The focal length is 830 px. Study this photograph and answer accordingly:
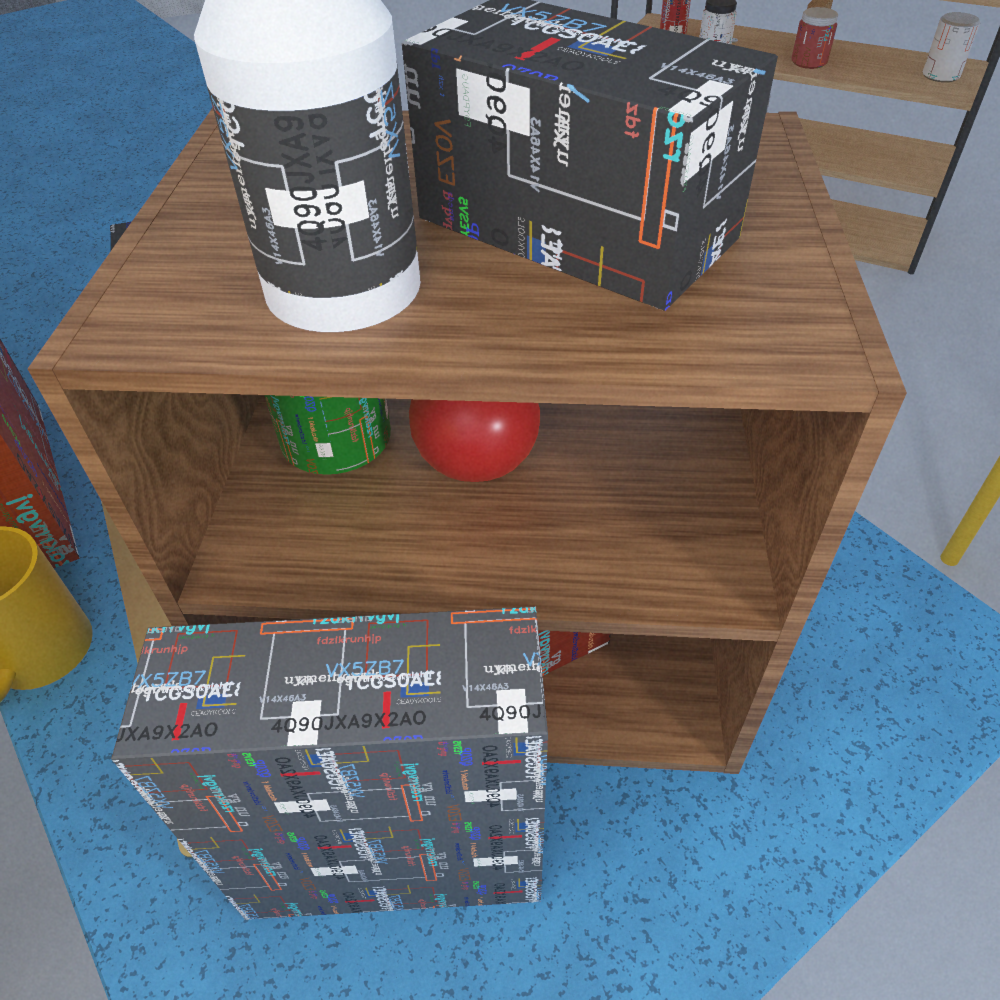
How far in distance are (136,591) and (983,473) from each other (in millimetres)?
1437

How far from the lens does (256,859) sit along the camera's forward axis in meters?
0.388

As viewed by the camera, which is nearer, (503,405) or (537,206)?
(537,206)

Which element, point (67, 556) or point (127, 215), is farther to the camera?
point (127, 215)

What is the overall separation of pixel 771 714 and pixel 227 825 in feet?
1.107

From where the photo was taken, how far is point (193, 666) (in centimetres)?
33.2

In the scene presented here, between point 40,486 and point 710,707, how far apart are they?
48.5cm

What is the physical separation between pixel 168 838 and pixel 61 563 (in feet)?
0.798

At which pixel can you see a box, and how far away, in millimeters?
(348,758), 316 millimeters

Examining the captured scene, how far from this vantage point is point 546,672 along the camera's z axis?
21.22 inches

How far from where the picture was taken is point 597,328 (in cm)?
31.0

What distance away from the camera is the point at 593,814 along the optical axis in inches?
19.29

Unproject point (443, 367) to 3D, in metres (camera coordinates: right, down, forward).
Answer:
(-0.020, -0.047, 0.296)

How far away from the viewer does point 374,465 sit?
46.9cm

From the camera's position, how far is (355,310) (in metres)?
0.307

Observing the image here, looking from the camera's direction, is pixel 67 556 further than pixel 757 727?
Yes

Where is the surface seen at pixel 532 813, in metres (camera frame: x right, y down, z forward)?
(0.014, 0.137, 0.364)

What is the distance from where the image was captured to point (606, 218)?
305 mm
